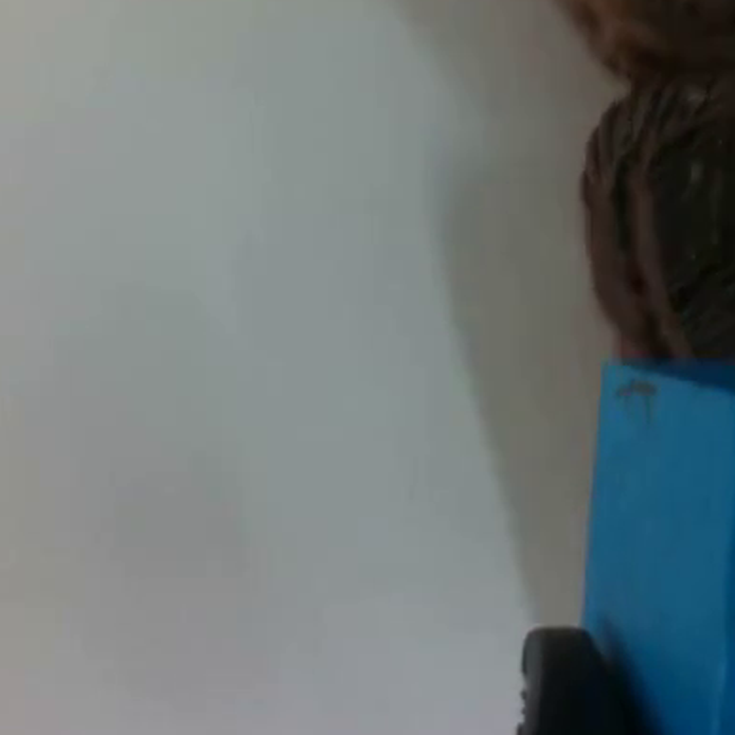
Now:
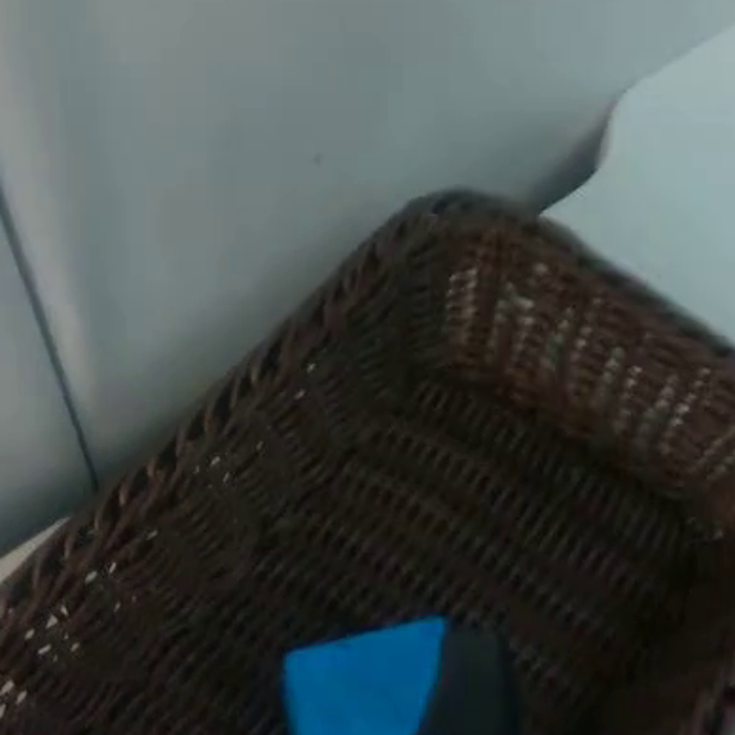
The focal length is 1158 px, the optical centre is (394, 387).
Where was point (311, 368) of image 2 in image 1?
out of view
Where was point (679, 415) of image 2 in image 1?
out of view
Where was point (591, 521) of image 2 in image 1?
out of view
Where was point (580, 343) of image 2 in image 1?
out of view
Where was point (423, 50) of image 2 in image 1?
out of view
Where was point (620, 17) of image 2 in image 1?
out of view
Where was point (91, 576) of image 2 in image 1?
out of view
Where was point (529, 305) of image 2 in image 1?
out of view
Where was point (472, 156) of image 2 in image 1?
out of view
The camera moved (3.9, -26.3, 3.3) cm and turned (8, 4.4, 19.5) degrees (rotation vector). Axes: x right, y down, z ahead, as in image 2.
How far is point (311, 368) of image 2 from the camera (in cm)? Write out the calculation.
Match in image 1: out of view, so can't triangulate
Depth by eye ≈ 39.3 cm
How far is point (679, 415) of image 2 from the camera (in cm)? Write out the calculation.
Match in image 1: out of view, so can't triangulate
Depth by eye ≈ 41.6 cm
